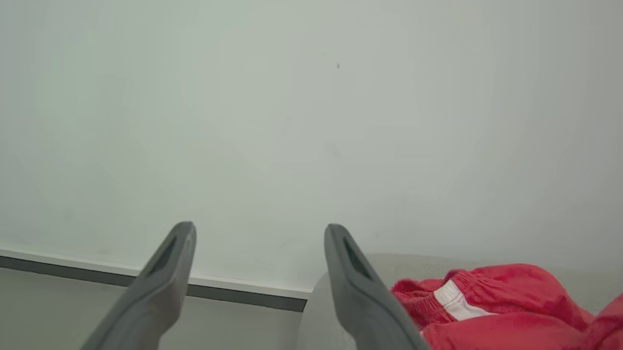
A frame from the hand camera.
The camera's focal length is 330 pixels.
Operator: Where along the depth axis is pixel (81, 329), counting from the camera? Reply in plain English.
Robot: The camera sees pixel (81, 329) at a depth of 0.642 metres.
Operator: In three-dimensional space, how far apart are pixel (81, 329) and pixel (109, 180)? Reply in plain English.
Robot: The real-world distance between pixel (81, 329) and pixel (109, 180) is approximately 0.350 metres.
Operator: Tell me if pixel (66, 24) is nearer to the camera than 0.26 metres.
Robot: no
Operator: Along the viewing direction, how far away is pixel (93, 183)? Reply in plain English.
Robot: From the viewpoint of this photo, pixel (93, 183) is 0.712 metres away.
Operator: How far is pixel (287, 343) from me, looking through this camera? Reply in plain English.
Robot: Pixel (287, 343) lies at roughly 0.719 metres from the camera.
